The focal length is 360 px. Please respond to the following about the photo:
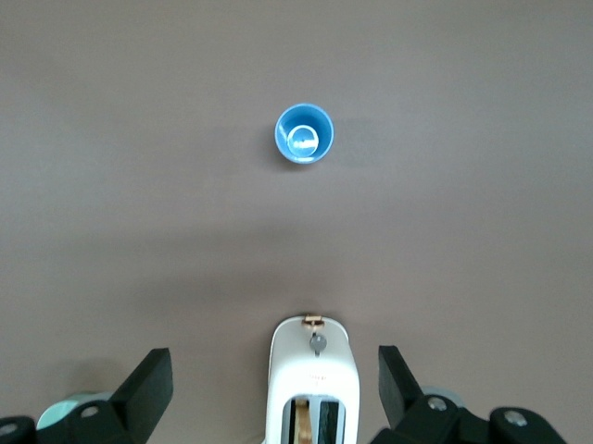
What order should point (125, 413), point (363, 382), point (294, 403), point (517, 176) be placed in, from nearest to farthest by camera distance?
point (125, 413) < point (294, 403) < point (517, 176) < point (363, 382)

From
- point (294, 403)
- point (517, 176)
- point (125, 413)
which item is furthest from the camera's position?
point (517, 176)

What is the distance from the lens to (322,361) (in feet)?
1.675

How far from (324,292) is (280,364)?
6.48 inches

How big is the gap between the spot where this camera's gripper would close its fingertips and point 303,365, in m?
0.371

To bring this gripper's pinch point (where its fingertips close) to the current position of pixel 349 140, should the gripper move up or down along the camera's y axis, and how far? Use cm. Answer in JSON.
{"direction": "up", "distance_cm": 20.2}

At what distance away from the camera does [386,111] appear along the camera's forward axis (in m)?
0.603

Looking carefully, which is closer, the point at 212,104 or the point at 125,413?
the point at 125,413

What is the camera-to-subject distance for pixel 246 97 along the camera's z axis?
60.0 cm

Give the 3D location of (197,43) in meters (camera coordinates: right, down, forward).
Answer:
(-0.167, -0.299, 0.589)

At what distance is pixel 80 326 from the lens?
0.653 m

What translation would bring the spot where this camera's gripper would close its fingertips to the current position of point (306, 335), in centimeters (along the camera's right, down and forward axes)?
(2.3, 12.0, 41.0)

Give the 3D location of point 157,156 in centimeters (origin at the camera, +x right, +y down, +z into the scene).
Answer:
(-24.1, -11.4, 61.2)

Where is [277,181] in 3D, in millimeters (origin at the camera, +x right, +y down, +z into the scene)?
(-37, -72, 619)

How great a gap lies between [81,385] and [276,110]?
623mm

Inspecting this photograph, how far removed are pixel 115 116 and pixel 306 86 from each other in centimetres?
32.7

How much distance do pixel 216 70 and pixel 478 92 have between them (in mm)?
441

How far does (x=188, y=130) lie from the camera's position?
60.7cm

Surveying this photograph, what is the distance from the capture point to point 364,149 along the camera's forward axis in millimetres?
612

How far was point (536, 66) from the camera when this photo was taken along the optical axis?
0.593m

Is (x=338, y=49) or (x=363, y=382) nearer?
(x=338, y=49)

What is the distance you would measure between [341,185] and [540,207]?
0.354m

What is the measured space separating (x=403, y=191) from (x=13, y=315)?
739 mm

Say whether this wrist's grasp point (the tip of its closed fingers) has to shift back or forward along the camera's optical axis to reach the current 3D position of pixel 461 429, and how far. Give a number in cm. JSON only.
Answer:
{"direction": "back", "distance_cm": 6.5}

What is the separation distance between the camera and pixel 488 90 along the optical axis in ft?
1.963

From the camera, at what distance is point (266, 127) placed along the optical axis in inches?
23.89
